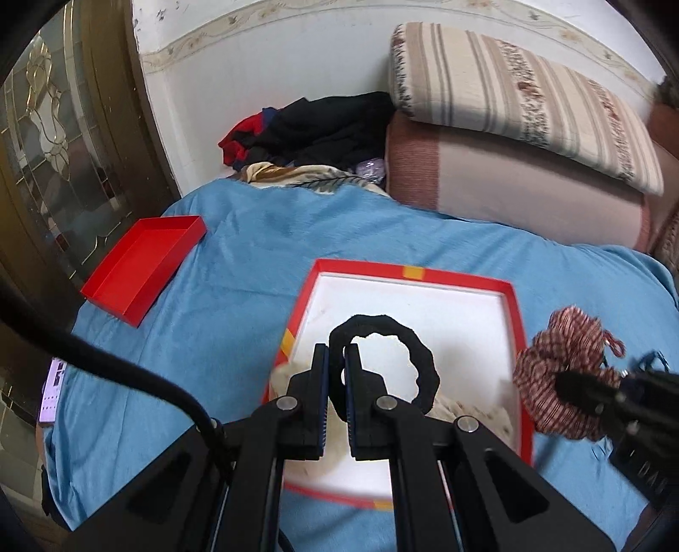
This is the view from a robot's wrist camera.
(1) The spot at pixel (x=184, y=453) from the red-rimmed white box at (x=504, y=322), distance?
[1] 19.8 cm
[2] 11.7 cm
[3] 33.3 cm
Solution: [3]
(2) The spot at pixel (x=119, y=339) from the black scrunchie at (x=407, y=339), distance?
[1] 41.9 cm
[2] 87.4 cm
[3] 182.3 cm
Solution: [1]
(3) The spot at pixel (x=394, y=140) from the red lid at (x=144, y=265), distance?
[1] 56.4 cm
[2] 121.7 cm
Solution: [1]
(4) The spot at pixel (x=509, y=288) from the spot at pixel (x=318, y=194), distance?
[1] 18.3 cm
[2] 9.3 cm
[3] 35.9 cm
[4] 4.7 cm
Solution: [3]
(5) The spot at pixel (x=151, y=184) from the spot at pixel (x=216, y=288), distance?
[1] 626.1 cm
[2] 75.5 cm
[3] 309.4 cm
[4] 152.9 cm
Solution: [2]
